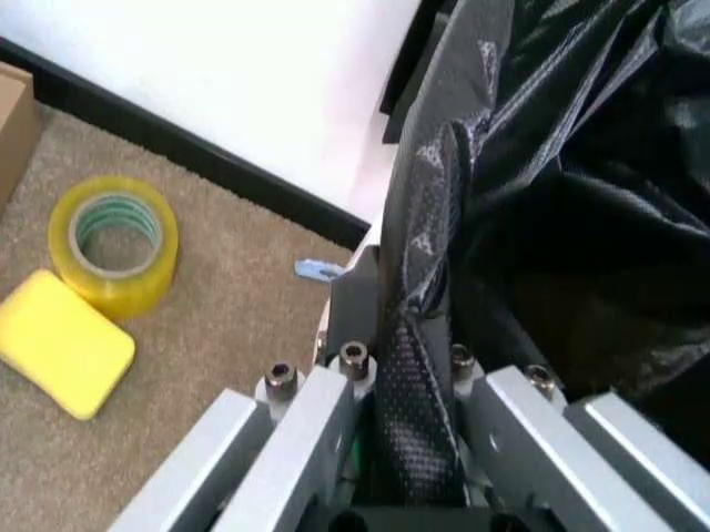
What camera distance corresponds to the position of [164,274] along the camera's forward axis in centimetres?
41.1

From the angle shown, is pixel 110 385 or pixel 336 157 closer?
pixel 110 385

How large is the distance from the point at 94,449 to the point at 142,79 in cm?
32.1

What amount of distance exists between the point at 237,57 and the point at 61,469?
0.361 meters

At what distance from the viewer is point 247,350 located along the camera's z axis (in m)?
0.457

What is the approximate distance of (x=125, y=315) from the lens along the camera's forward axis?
39.9 centimetres

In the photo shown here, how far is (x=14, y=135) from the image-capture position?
390 mm

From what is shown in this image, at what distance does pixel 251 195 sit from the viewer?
535 millimetres

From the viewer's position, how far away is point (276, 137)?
47.8cm

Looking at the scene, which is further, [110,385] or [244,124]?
[244,124]

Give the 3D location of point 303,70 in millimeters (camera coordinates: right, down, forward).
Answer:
(-62, -175, 417)

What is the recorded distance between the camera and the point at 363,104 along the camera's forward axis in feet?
1.444

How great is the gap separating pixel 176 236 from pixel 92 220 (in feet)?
0.298

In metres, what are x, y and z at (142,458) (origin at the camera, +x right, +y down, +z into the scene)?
(-0.218, 0.144, 0.361)

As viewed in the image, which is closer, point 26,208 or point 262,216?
point 26,208

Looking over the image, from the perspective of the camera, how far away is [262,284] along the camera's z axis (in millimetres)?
503

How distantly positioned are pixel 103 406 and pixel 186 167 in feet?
0.854
